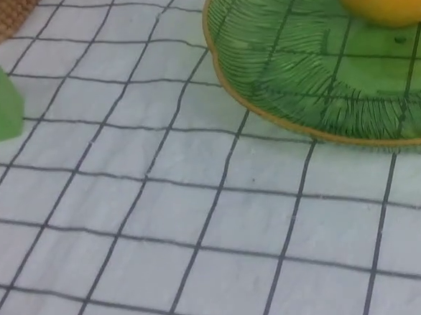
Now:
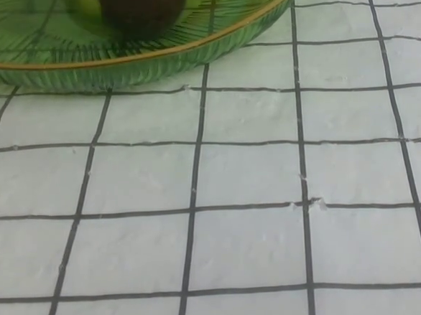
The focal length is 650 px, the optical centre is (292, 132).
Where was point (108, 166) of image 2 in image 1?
[397, 226]
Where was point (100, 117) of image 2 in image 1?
[388, 174]
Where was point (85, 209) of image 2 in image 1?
[379, 266]
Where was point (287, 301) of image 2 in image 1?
out of view
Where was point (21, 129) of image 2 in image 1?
[324, 179]
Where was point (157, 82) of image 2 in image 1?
out of view
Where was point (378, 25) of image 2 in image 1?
out of view
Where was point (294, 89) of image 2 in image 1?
out of view
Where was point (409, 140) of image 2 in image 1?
out of view
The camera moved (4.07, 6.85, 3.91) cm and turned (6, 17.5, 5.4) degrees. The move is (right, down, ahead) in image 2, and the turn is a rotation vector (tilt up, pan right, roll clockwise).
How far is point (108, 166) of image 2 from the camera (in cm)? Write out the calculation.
In image 1: (397, 226)
Lens distortion: small
Corrected for the turn = (397, 226) rotated by (-6, -17.5, -5.4) degrees = (209, 296)
Parallax in y = 296 - 166 = 130 px
Pixels from centre = 296 - 132 = 164 px
Depth = (focal length × move down - pixels from centre × move ahead) / parallax = (650 × 6.85 - 164 × 3.91) / 130 = (4452.5 - 641.24) / 130 = 3811.26 / 130 = 29.3 cm
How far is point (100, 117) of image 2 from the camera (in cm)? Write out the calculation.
In image 1: (388, 174)
Lens distortion: small
Corrected for the turn = (388, 174) rotated by (-6, -17.5, -5.4) degrees = (195, 244)
Parallax in y = 244 - 117 = 127 px
Pixels from centre = 244 - 132 = 112 px
Depth = (focal length × move down - pixels from centre × move ahead) / parallax = (650 × 6.85 - 112 × 3.91) / 127 = (4452.5 - 437.92) / 127 = 4014.58 / 127 = 31.6 cm
